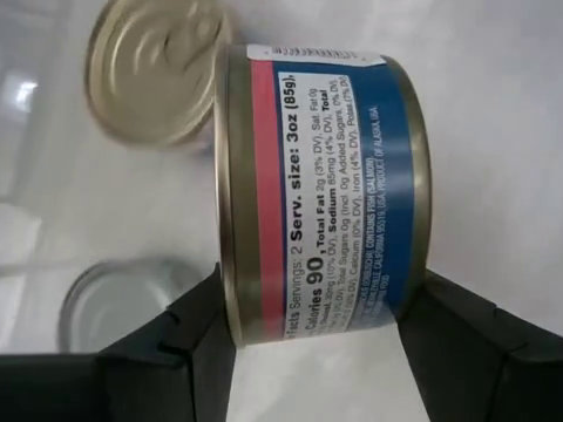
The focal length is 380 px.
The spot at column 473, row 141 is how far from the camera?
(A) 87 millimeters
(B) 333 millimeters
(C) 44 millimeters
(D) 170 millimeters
D
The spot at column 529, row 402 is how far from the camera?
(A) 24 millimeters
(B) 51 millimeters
B
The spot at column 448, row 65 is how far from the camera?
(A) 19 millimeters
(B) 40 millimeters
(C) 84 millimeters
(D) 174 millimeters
D
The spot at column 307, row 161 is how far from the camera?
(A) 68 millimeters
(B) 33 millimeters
A
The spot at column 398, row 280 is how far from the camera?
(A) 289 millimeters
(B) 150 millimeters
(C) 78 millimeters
C
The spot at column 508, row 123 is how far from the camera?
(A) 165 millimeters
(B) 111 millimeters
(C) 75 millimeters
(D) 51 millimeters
A
